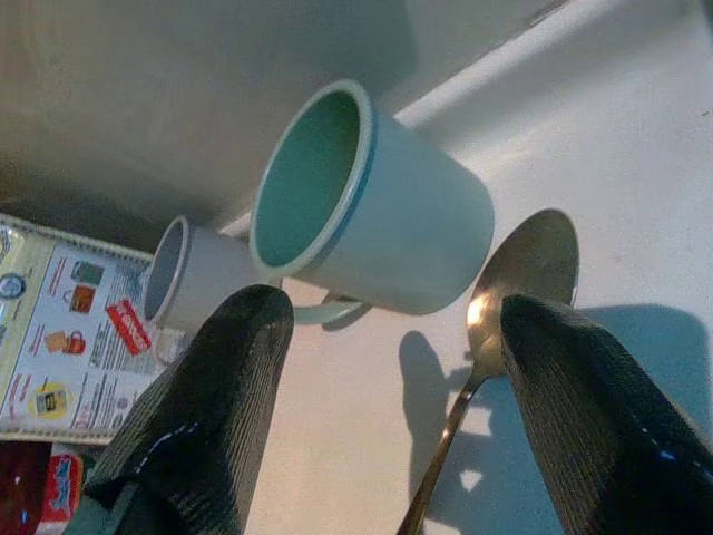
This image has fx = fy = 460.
When the spot at pixel column 191, row 244 and the spot at pixel column 340, row 84 are compared by camera distance, the farther is the spot at pixel column 191, row 244.
Between the spot at pixel column 691, row 162 and the spot at pixel column 675, row 421, the nearer to the camera turns out to be the spot at pixel column 675, row 421.
Seen from the camera, the spoon located at column 530, row 259 lies at a depth of 17.7 cm.
